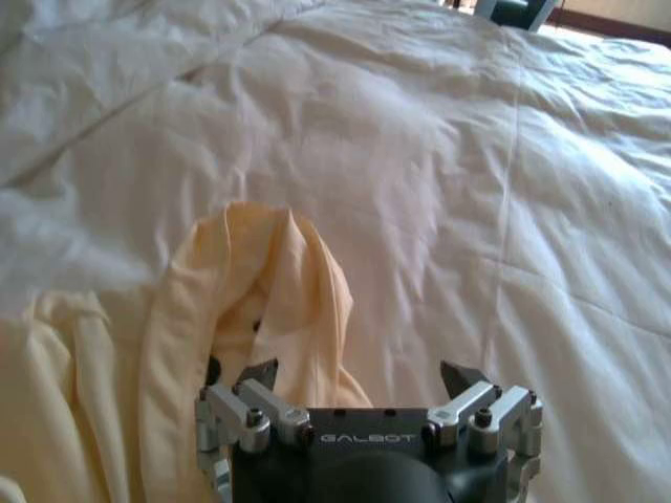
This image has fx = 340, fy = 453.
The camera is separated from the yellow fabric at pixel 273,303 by 36.3 cm.
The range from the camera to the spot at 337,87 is 68.2 cm.
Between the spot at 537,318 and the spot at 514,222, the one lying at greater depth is the spot at 514,222.
